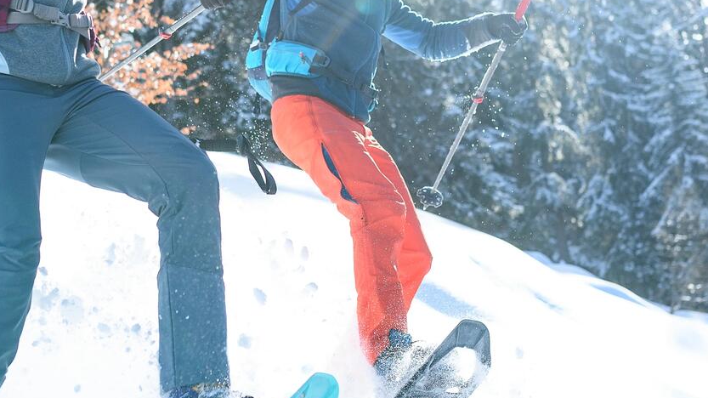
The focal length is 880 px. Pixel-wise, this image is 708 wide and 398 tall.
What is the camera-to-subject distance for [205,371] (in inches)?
98.0

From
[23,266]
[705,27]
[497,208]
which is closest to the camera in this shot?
[23,266]

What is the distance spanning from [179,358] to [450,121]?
49.8 ft

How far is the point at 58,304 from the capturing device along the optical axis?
3.99 metres

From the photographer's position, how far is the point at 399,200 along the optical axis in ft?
12.4

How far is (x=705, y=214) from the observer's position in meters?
26.6

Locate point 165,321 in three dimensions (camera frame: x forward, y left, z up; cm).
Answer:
(256, 55, -35)

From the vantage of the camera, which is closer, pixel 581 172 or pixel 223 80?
pixel 223 80

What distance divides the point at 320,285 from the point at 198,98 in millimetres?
10725

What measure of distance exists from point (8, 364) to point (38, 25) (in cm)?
96

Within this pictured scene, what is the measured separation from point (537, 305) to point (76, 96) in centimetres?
473

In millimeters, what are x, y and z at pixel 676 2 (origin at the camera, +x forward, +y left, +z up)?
(32297, -11476, 7088)

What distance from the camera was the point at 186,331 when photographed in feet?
8.27

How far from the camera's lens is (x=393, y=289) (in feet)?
11.9

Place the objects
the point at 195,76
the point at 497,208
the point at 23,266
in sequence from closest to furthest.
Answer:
the point at 23,266 < the point at 195,76 < the point at 497,208

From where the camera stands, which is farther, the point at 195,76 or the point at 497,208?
the point at 497,208

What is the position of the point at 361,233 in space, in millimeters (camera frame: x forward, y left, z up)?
(3683, -24, -136)

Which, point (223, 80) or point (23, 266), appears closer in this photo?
point (23, 266)

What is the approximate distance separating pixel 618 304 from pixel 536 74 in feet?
54.2

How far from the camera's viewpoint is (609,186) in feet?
96.0

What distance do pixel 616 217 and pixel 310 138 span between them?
26.7m

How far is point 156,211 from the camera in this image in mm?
2663

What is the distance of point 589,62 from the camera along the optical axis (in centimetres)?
2838
